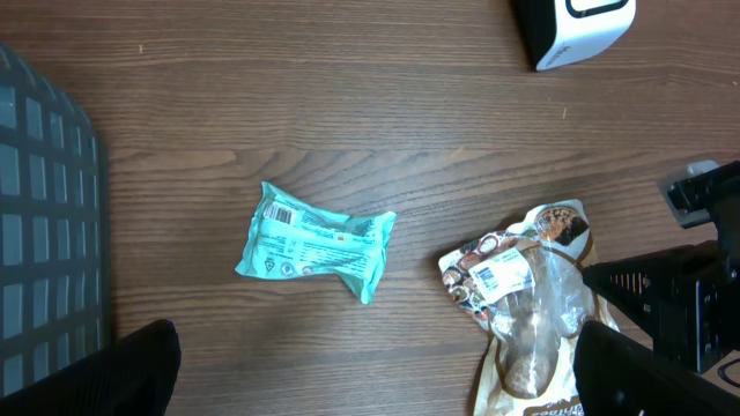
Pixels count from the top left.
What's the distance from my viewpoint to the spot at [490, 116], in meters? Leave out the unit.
0.395

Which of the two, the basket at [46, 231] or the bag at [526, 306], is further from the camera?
bag

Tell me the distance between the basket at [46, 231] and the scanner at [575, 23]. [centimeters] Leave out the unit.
45.2

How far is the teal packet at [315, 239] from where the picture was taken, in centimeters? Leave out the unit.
32.6

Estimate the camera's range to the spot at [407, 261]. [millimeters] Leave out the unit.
369

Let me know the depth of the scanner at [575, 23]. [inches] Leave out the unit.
13.7

